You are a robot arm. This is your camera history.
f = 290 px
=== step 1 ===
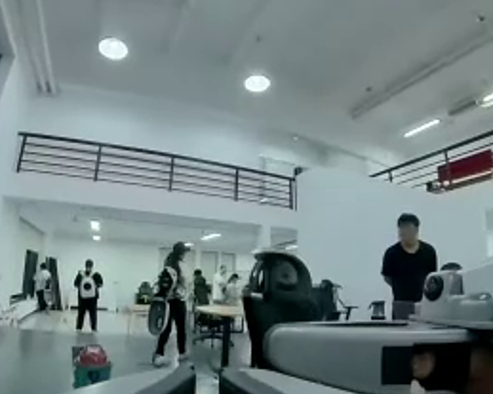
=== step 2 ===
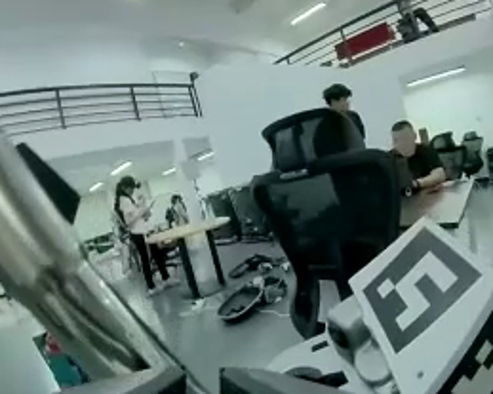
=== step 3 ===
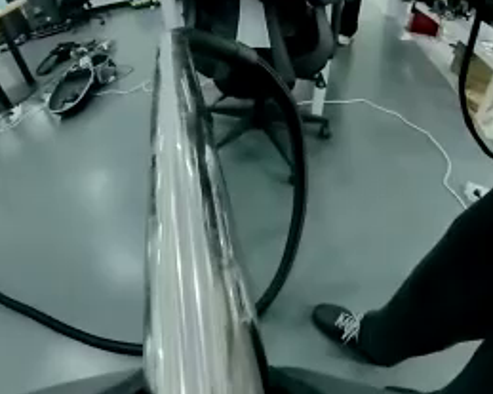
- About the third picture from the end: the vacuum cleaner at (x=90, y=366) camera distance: 1.9 m
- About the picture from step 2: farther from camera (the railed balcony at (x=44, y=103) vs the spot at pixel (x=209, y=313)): The railed balcony at (x=44, y=103)
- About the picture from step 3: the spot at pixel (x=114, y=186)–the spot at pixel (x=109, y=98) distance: 0.9 m
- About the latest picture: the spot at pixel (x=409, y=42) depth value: 2.4 m
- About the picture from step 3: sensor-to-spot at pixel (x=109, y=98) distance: 1.9 m
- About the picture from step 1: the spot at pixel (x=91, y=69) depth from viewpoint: 5.5 m
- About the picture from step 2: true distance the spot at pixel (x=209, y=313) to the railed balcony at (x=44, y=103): 4.7 m
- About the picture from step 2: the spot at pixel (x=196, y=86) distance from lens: 6.4 m
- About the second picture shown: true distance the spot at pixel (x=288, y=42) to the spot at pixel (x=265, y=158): 6.1 m
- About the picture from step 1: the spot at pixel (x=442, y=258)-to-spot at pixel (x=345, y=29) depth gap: 1.8 m
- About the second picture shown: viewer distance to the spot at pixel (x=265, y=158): 5.5 m
